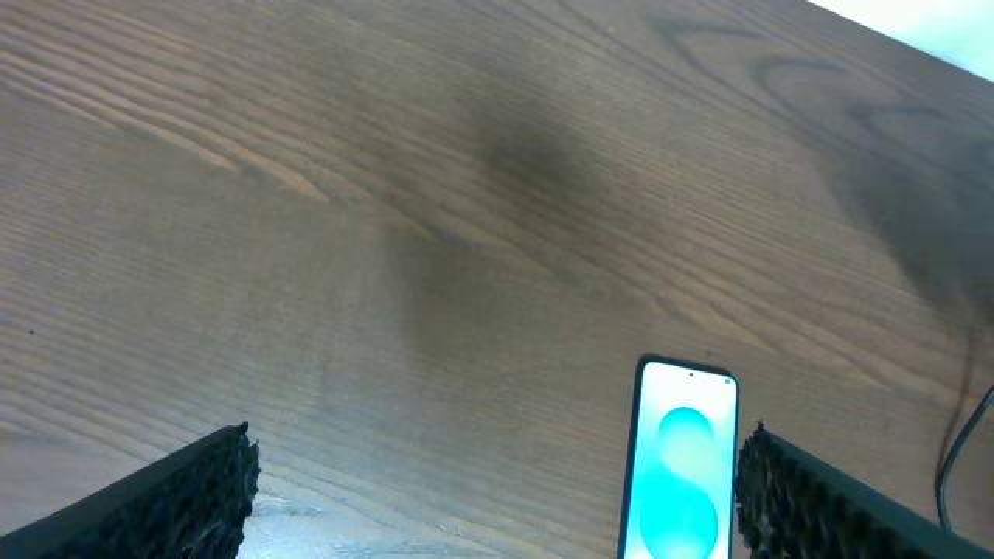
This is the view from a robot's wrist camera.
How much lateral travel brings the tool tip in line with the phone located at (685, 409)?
Right 12.6 cm

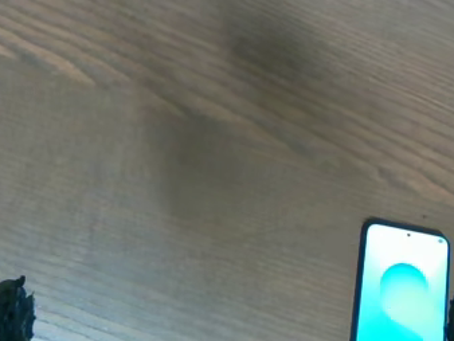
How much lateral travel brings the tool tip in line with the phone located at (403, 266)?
Right 12.6 cm

